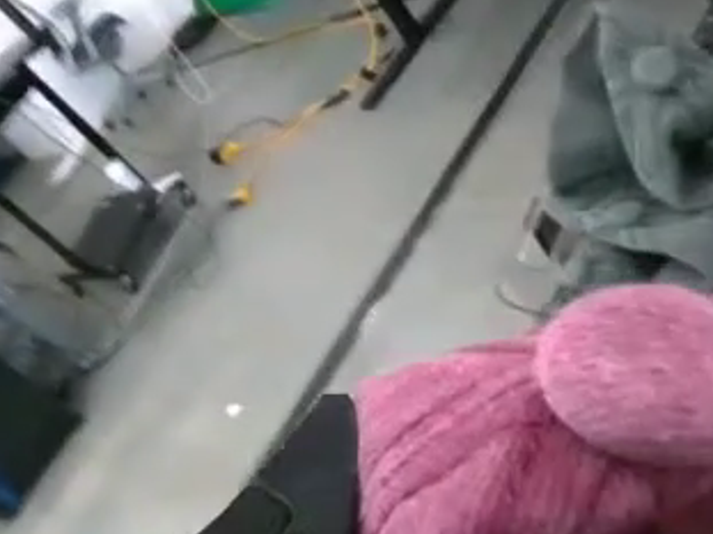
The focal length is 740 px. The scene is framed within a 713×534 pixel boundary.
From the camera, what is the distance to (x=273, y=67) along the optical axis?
420.2cm

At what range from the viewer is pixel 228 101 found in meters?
4.279

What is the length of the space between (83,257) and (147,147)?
1.431 metres

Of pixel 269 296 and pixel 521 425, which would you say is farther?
pixel 269 296

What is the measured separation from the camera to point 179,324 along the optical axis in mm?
2827

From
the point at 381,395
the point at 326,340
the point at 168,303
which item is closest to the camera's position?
the point at 381,395

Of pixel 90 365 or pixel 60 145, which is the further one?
pixel 60 145

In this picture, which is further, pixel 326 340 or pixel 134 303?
pixel 134 303

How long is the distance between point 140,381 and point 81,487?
1.446 feet

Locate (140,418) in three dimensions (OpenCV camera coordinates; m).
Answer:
(-0.755, 0.528, 2.510)

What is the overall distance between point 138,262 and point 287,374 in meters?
1.404

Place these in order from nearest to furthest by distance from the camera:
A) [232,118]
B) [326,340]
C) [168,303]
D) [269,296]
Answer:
1. [326,340]
2. [269,296]
3. [168,303]
4. [232,118]

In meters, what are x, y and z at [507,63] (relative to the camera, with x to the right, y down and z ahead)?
(0.529, -0.724, 2.732)

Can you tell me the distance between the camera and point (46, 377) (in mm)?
2966

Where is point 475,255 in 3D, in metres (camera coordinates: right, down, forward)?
(0.322, -0.029, 2.092)

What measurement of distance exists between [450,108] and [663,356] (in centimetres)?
276.4

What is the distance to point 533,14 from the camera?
9.356 ft

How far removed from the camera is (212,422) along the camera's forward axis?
88.91 inches

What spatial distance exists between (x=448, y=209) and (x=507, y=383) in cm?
227.5

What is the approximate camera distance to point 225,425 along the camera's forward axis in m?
2.210

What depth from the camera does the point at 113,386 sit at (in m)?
2.781

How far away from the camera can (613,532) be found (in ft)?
0.231

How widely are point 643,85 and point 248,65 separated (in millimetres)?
4462
